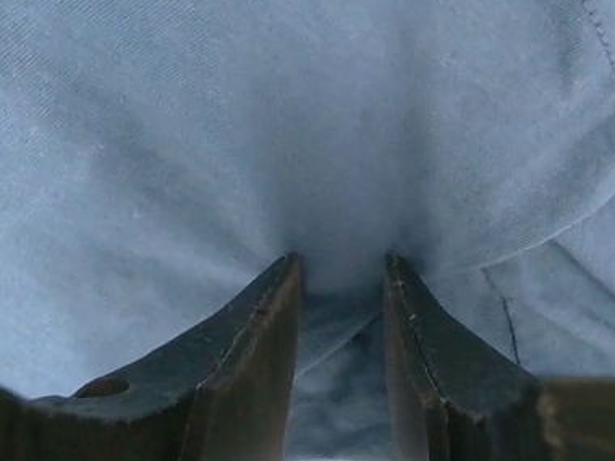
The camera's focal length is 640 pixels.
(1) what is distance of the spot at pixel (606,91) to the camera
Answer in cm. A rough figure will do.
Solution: 12cm
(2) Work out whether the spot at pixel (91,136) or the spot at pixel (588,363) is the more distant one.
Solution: The spot at pixel (588,363)
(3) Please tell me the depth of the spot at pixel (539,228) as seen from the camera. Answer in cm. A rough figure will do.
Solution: 14cm
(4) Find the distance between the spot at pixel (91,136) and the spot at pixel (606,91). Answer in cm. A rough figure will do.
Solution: 10cm
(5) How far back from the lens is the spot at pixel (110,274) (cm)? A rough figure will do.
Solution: 15cm
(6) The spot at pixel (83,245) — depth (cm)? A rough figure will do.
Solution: 14cm
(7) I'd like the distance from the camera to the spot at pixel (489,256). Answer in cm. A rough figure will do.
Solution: 14cm
